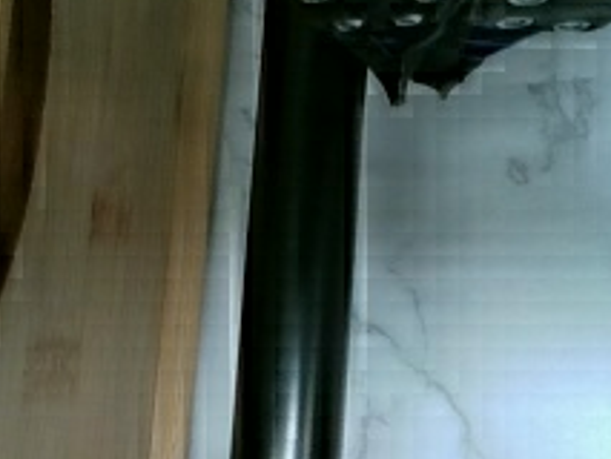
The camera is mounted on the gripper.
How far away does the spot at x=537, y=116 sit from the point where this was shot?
22.7 cm.
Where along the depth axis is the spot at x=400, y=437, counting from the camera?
22.4 cm.
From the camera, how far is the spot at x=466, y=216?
22.7 cm.
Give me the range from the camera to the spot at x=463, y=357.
22.2 cm.
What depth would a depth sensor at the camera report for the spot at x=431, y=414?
22.2 cm.
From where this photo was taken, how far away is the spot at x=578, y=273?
22.0 cm.
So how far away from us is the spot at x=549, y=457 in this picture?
21.6 cm.
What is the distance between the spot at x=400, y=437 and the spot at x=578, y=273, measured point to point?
5.9 cm.
